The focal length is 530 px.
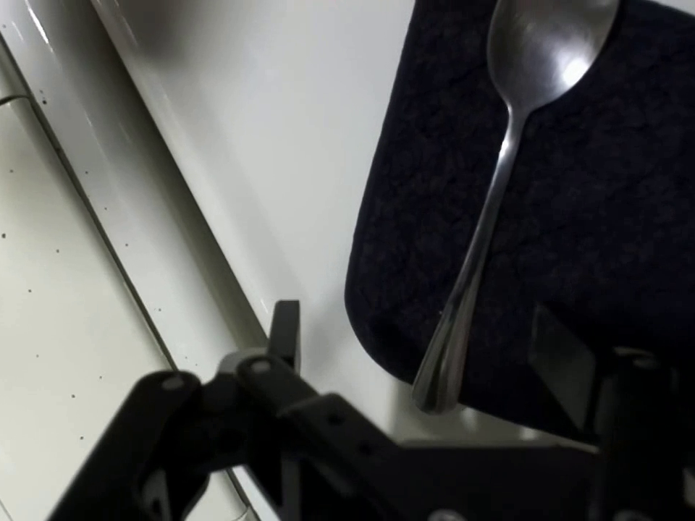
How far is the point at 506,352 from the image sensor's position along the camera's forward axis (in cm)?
21.6

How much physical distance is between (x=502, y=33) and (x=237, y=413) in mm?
156

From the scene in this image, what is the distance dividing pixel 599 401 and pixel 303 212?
0.128 metres

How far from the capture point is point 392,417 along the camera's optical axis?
0.232 meters

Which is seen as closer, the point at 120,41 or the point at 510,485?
the point at 510,485

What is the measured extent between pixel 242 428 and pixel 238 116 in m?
0.136

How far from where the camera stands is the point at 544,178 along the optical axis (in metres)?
0.201

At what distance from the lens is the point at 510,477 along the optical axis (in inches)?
3.57

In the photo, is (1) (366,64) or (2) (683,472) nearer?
(2) (683,472)

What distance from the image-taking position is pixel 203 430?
4.29 inches

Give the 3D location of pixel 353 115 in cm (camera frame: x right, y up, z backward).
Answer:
(0.2, 5.6, -20.6)

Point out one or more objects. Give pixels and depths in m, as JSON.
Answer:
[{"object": "spoon", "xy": [495, 188], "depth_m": 0.202}]

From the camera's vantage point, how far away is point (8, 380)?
0.223 meters

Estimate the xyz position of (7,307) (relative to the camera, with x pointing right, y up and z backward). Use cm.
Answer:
(-14.3, -2.0, -21.7)

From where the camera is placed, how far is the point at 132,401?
10.4 centimetres

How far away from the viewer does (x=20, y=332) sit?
21.9cm

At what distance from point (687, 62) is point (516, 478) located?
0.173m

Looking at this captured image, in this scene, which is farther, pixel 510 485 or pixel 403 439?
pixel 403 439
